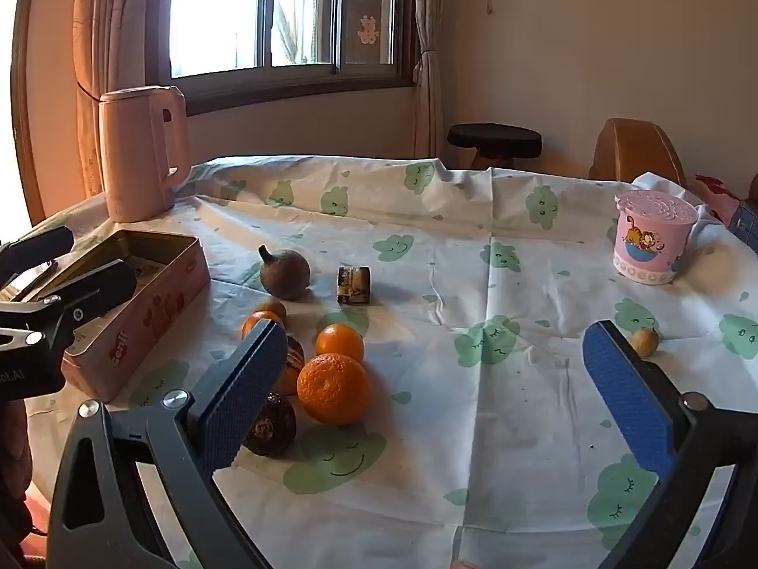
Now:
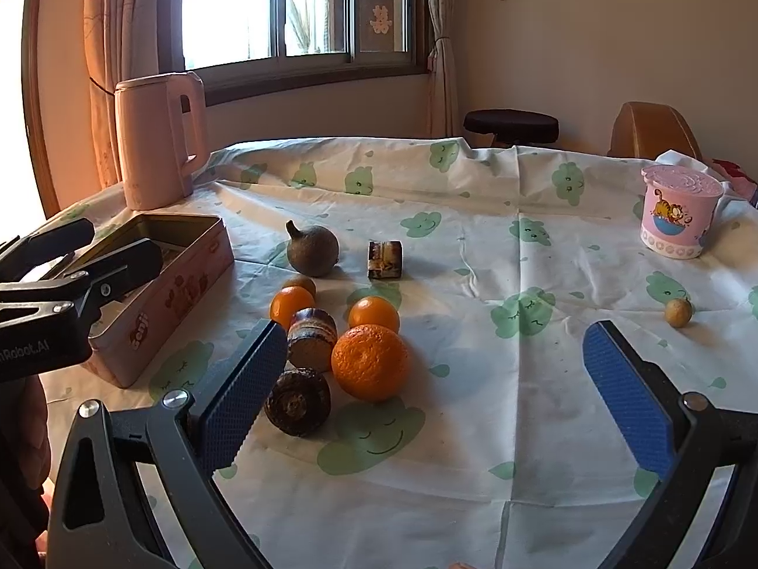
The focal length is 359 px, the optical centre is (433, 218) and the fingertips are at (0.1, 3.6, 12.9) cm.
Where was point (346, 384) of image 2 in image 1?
[311, 408]
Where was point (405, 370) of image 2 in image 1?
[367, 398]
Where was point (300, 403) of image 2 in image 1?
[267, 426]
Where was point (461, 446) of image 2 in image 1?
[418, 472]
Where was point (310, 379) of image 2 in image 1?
[276, 404]
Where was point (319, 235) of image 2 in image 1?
[290, 260]
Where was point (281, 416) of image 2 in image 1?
[251, 437]
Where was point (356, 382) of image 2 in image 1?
[320, 407]
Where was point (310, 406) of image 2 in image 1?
[276, 429]
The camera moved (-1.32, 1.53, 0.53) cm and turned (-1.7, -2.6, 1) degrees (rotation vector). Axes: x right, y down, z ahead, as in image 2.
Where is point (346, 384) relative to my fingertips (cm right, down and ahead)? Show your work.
In image 1: (311, 408)
Lens distortion: too large to triangulate
Estimated depth ≈ 18.1 cm
Right of the camera ≈ -4.9 cm
Down from the camera ≈ 9.2 cm
From the fingertips = (right, down, depth) - fingertips = (-4.9, 9.2, 18.1) - (0.1, 3.6, 12.9) = (-5.0, 5.6, 5.2) cm
Between the fingers? no
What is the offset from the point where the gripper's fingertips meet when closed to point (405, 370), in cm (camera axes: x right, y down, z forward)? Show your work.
In image 1: (367, 398)
Lens distortion: too large to triangulate
Estimated depth ≈ 19.0 cm
Right of the camera ≈ -1.6 cm
Down from the camera ≈ 8.6 cm
From the fingertips = (right, down, depth) - fingertips = (-1.6, 8.6, 19.0) - (0.1, 3.6, 12.9) = (-1.7, 5.0, 6.1) cm
Between the fingers? no
